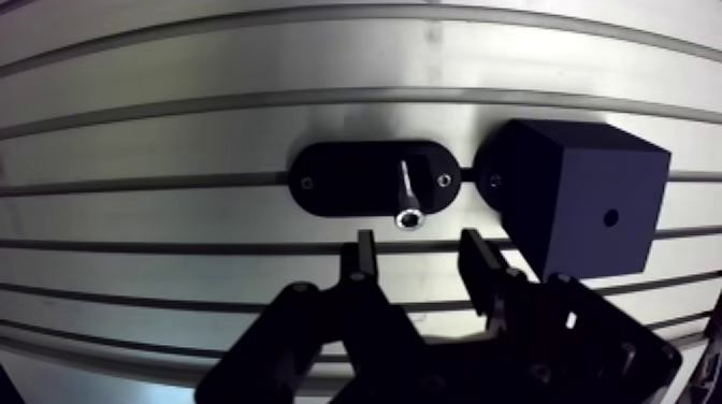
How far away from the viewer does the oval holder at (x=334, y=181) sit?
Options: 0.24 metres | 0.45 metres
Answer: 0.24 metres
Do you know how wide the oval holder at (x=334, y=181) is?
Answer: 0.04 metres
Give me the longest visible dimension of the oval holder at (x=334, y=181).
Options: 0.05 metres | 0.47 metres | 0.10 metres | 0.22 metres
Answer: 0.10 metres
What's the camera depth reading for the block at (x=580, y=204)?
Options: 0.10 metres | 0.05 metres | 0.18 metres
Answer: 0.18 metres
